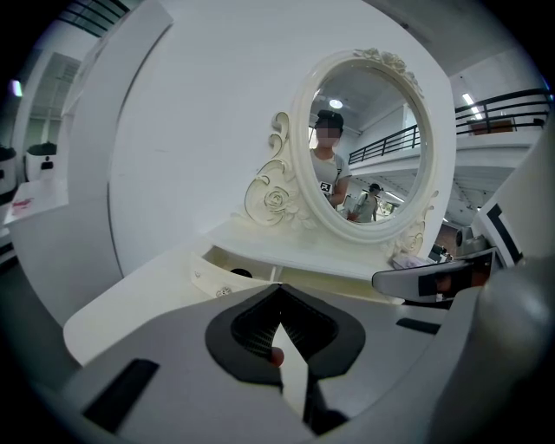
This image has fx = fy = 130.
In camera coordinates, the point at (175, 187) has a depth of 14.9 inches.
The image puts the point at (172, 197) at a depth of 15.2 inches.
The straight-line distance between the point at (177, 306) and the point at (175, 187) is 15.2 inches.
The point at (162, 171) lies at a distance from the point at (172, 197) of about 4.2 inches.
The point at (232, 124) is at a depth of 12.8 inches.
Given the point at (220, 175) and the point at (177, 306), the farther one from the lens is the point at (220, 175).
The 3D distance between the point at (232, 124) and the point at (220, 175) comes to 6.3 inches.
